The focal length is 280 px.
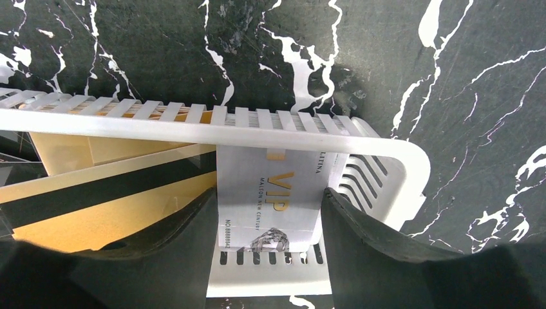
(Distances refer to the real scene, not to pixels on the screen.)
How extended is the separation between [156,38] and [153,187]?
6.4 centimetres

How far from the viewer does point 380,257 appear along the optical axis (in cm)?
6.4

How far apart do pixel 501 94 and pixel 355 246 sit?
4.87 inches

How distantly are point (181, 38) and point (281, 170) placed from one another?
7.1 centimetres

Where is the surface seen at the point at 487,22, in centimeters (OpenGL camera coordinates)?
(9.2, 5.9, -12.0)

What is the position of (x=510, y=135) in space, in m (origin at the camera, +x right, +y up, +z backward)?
(0.135, 0.012, -0.157)

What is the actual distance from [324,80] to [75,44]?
10.5 centimetres

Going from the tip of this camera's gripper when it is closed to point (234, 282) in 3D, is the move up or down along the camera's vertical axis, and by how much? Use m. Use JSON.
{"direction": "down", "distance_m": 0.050}

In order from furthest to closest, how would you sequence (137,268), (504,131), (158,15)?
(504,131) > (158,15) > (137,268)

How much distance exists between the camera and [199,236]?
0.102 meters

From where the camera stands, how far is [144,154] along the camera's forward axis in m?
0.120

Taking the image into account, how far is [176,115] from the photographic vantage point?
10.9 cm

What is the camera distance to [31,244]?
0.118 feet

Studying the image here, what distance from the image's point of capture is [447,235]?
0.687 ft

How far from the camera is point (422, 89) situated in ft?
0.446

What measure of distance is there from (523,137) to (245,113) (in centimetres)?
16.1

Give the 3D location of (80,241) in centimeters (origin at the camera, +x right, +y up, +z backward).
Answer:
(-8.7, -3.8, -12.5)

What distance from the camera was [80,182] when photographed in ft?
0.366

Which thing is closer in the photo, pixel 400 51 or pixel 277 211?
pixel 400 51

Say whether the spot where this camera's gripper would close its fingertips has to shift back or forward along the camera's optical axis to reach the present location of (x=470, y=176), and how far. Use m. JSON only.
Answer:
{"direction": "forward", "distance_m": 0.025}

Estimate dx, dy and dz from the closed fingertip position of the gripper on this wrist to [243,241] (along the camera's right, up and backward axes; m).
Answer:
(-0.015, -0.030, -0.012)

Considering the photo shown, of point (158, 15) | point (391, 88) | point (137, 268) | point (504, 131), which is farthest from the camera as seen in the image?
point (504, 131)

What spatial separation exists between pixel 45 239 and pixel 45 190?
0.025 m

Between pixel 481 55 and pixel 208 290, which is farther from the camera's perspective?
pixel 208 290

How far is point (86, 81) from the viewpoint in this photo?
0.120m

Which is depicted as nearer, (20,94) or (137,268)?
(137,268)

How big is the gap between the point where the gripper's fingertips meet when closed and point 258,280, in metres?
0.051
